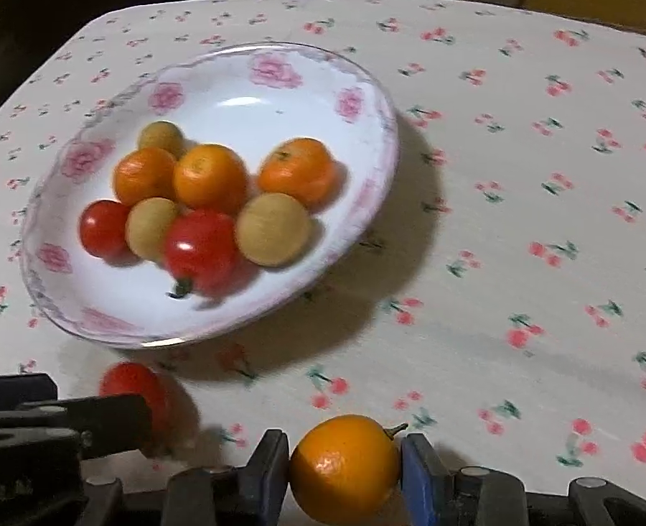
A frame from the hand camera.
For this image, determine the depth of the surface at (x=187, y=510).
Somewhere near 7.7 centimeters.
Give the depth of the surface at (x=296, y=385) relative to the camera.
I'd estimate 19.9 centimeters.
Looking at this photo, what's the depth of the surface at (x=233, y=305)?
About 21.1 centimeters.
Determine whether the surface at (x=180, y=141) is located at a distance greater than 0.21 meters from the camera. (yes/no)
Yes
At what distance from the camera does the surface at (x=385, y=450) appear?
Its depth is about 13.0 centimeters.
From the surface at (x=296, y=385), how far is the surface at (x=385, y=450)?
Around 7.4 centimeters.
